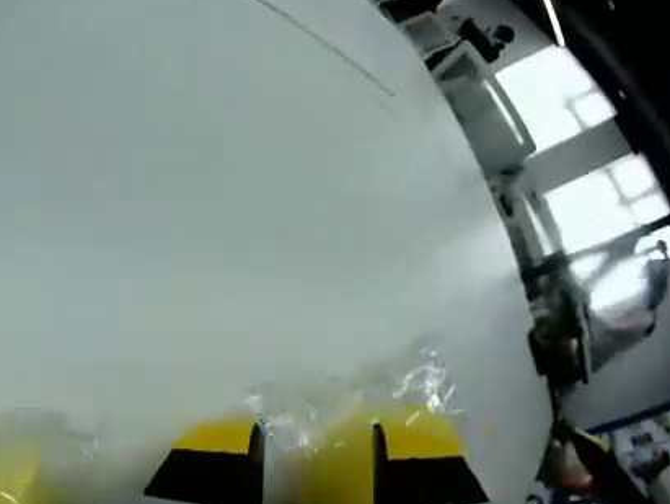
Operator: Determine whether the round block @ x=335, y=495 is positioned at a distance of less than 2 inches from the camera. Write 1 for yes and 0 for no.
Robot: 0
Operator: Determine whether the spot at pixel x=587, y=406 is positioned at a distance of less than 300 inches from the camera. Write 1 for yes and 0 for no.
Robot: 1
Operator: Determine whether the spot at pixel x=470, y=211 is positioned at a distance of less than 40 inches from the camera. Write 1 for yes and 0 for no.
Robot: 1
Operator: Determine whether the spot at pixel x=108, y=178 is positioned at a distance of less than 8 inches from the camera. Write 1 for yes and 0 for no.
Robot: 1
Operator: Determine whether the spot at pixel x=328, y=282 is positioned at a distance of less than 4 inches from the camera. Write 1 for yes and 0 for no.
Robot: 0
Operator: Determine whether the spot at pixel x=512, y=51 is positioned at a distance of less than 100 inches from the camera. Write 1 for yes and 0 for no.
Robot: 0
